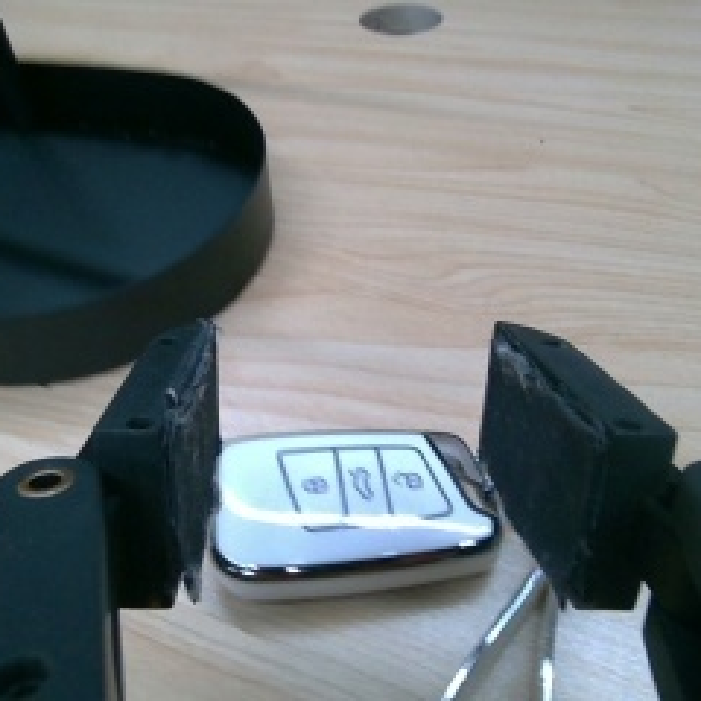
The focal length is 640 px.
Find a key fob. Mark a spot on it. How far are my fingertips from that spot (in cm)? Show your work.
Where the fingertips would meet: pixel (349, 387), depth ≈ 11.2 cm
Key fob: pixel (357, 512), depth ≈ 14.4 cm
Ahead = object depth - fingertip depth = 14.4 - 11.2 = 3.2 cm
Right of the fingertips ≈ 0.4 cm
Down from the fingertips ≈ 3.0 cm
Distance = √(ahead² + right² + down²) = √(3.2² + 0.4² + 3.0²) = 4.4 cm
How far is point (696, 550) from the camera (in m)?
0.06
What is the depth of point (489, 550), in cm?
14.0
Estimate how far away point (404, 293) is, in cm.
21.7
